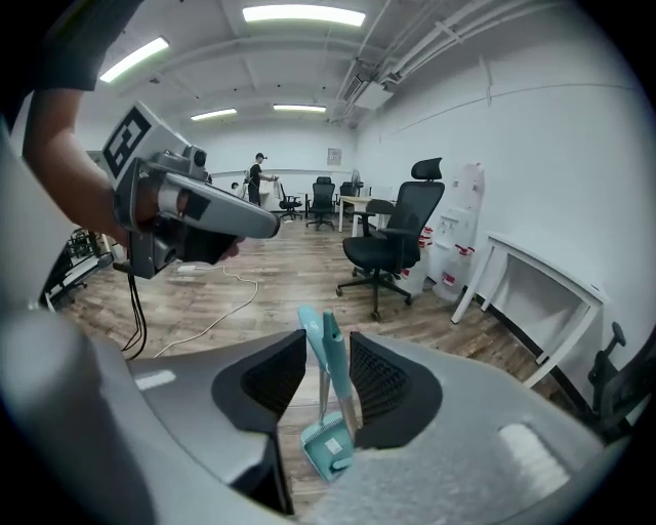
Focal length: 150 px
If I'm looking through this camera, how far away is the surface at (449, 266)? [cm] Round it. 121 cm
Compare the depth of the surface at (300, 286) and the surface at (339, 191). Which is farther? the surface at (339, 191)
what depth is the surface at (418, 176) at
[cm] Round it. 108 cm
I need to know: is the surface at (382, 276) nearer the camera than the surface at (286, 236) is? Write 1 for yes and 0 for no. 1
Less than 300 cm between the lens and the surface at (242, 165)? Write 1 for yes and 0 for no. 0
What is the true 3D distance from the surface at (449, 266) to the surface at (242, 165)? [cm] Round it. 544 cm
